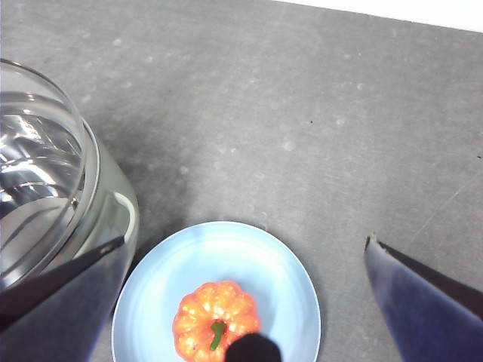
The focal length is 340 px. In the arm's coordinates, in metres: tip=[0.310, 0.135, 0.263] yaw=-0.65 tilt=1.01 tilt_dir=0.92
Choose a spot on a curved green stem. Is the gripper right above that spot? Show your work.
Curved green stem: at (219, 327)
Going straight down, the gripper lands at: (243, 356)
Offset right in the image ≈ -0.021 m
Offset up in the image ≈ 0.013 m
Image right, in the arm's axes = (cos(yaw), sin(yaw)) = (cos(-0.65), sin(-0.65)) = (0.796, -0.605)
Image up, in the arm's axes = (-sin(yaw), cos(yaw)) = (0.605, 0.796)
Move = offset right · image right + offset up · image up = -0.021 · (0.796, -0.605) + 0.013 · (0.605, 0.796) = (-0.009, 0.023) m
New position = tip + move = (0.310, 0.135) + (-0.009, 0.023) = (0.301, 0.158) m
Distance to move = √((-0.009)² + 0.023²) = 0.025 m
Lined up (within 0.02 m)? 0.025 ≥ 0.02, so no
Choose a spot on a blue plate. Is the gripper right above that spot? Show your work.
Blue plate: at (219, 250)
Going straight down, the gripper lands at: (243, 356)
Offset right in the image ≈ -0.029 m
Offset up in the image ≈ 0.106 m
Image right, in the arm's axes = (cos(yaw), sin(yaw)) = (cos(-0.65), sin(-0.65)) = (0.796, -0.605)
Image up, in the arm's axes = (-sin(yaw), cos(yaw)) = (0.605, 0.796)
Move = offset right · image right + offset up · image up = -0.029 · (0.796, -0.605) + 0.106 · (0.605, 0.796) = (0.041, 0.102) m
New position = tip + move = (0.310, 0.135) + (0.041, 0.102) = (0.351, 0.237) m
Distance to move = √(0.041² + 0.102²) = 0.110 m
Lined up (within 0.02 m)? 0.110 ≥ 0.02, so no
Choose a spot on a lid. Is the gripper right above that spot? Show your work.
Lid: at (42, 133)
Going straight down, the gripper lands at: (243, 356)
Offset right in the image ≈ -0.216 m
Offset up in the image ≈ 0.194 m
Image right, in the arm's axes = (cos(yaw), sin(yaw)) = (cos(-0.65), sin(-0.65)) = (0.796, -0.605)
Image up, in the arm's axes = (-sin(yaw), cos(yaw)) = (0.605, 0.796)
Move = offset right · image right + offset up · image up = -0.216 · (0.796, -0.605) + 0.194 · (0.605, 0.796) = (-0.055, 0.285) m
New position = tip + move = (0.310, 0.135) + (-0.055, 0.285) = (0.255, 0.420) m
Distance to move = √((-0.055)² + 0.285²) = 0.290 m
Lined up (within 0.02 m)? 0.290 ≥ 0.02, so no
